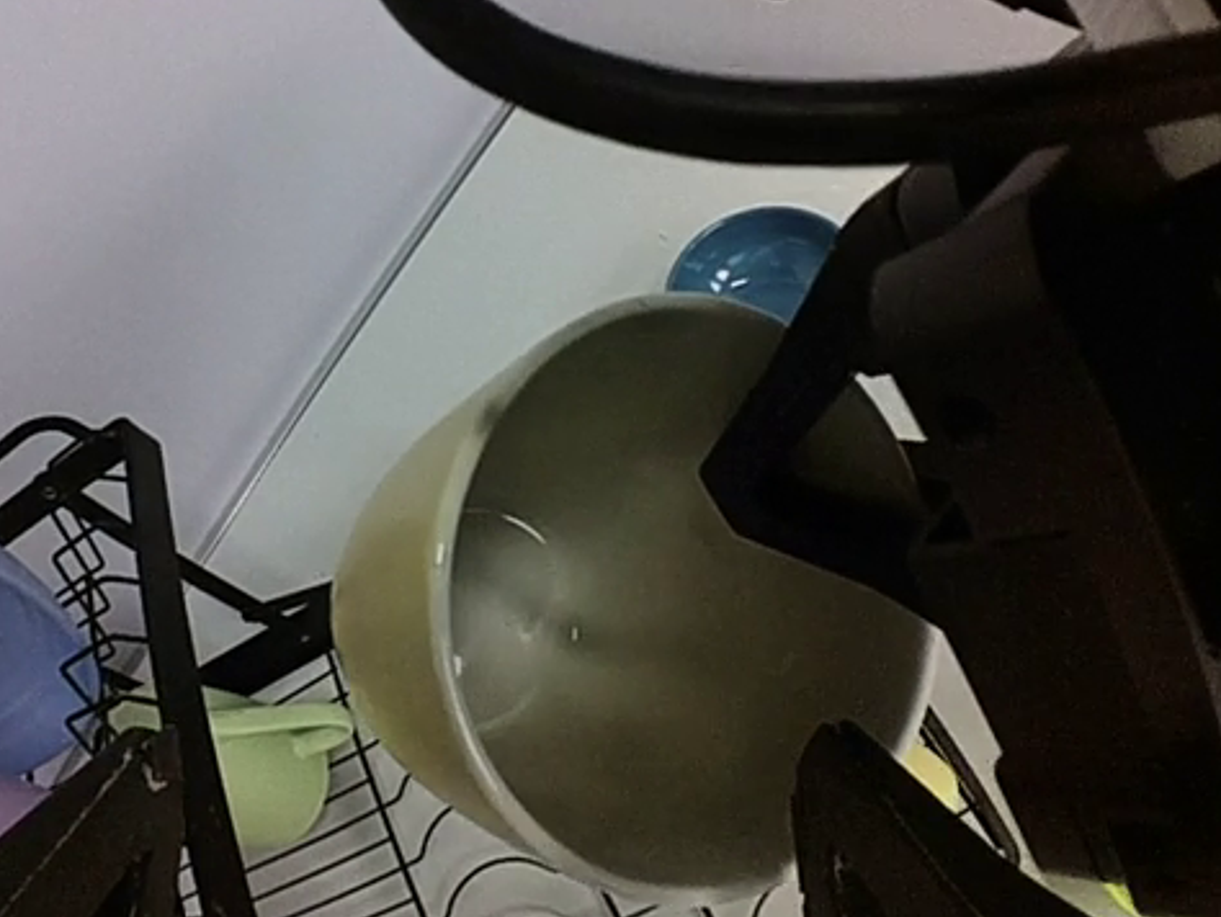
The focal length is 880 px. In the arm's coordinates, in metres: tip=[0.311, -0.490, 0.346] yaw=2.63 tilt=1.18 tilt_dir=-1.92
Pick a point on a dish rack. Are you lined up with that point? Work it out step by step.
Dish rack: at (397, 882)
Spot straight below the gripper: (489, 784)
Gap right in the picture: about -0.181 m
Gap up in the picture: about 0.016 m (as if seen from straight overhead; perspective puts the point's pixel below the landing spot)
Picture right, in the arm's axes = (cos(yaw), sin(yaw)) = (cos(2.63), sin(2.63)) = (-0.872, 0.490)
Picture up, in the arm's axes = (-sin(yaw), cos(yaw)) = (-0.490, -0.872)
Move = gap right * picture right + gap up * picture up = -0.181 * (-0.872, 0.490) + 0.016 * (-0.490, -0.872) = (0.150, -0.103) m
New position = tip + move = (0.311, -0.490) + (0.150, -0.103) = (0.461, -0.593) m
Length of the move = sqrt(0.150^2 + (-0.103)^2) = 0.182 m
Lined up (within 0.02 m)? 0.182 >= 0.02, so no
